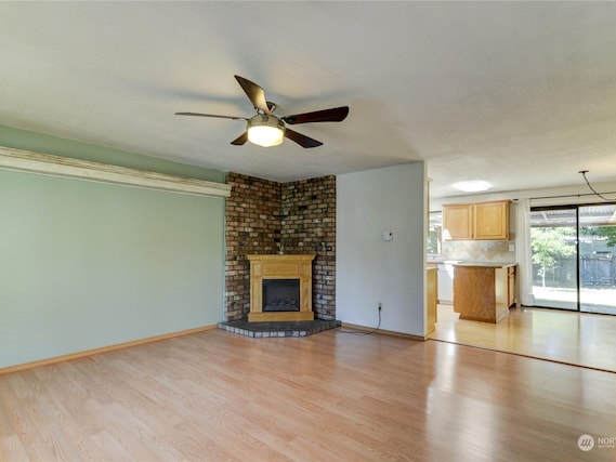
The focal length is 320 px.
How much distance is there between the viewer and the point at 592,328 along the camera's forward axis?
479 centimetres

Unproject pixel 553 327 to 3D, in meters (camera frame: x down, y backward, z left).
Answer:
(1.47, -4.87, -3.75)

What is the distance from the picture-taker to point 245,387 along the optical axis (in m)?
2.80

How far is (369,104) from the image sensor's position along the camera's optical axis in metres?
2.59

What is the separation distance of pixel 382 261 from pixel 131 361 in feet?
10.9

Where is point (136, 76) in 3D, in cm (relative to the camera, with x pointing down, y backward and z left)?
(-105, -221, 116)

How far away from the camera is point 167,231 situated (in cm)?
432

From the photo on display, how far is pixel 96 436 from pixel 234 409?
2.87 feet

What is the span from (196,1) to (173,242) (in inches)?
133

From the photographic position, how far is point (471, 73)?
2095 mm

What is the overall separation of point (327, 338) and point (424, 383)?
167 centimetres

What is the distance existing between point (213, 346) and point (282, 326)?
103cm

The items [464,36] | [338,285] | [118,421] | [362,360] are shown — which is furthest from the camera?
[338,285]

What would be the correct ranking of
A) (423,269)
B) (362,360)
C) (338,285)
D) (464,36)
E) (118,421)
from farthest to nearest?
(338,285), (423,269), (362,360), (118,421), (464,36)

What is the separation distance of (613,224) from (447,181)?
10.4ft

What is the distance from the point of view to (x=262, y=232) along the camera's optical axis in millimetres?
5533

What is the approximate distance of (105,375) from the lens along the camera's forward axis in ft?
10.0

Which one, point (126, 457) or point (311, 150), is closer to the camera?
point (126, 457)

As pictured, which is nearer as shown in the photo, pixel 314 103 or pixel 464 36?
pixel 464 36

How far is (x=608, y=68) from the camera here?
2.01 meters

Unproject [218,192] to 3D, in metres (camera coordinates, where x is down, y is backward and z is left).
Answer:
(-0.58, -4.82, 1.33)

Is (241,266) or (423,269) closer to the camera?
(423,269)

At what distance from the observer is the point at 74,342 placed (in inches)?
139
